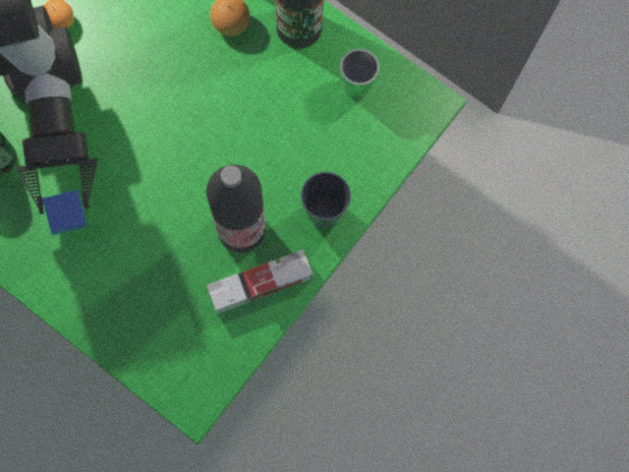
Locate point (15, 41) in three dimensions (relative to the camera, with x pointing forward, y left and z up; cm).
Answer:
(146.3, 45.9, 29.8)

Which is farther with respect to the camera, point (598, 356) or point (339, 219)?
point (598, 356)

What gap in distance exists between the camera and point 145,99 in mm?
1785

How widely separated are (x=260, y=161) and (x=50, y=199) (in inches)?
15.22

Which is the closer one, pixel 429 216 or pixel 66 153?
pixel 66 153

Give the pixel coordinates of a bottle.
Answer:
(237,207)

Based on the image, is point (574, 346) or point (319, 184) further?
point (574, 346)

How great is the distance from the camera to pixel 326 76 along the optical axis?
1806 millimetres

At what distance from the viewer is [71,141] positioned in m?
1.625

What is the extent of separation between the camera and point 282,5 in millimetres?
1679

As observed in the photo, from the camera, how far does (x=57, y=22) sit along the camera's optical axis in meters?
1.771

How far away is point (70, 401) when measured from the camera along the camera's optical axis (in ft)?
7.784

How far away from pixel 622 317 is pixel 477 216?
452mm

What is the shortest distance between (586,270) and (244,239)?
1198 millimetres

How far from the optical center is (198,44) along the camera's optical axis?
5.959ft

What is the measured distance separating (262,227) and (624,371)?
1221 mm

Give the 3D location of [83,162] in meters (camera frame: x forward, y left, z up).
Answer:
(1.641, 0.399, 0.126)

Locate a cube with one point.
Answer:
(64, 212)

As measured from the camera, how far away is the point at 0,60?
1618mm
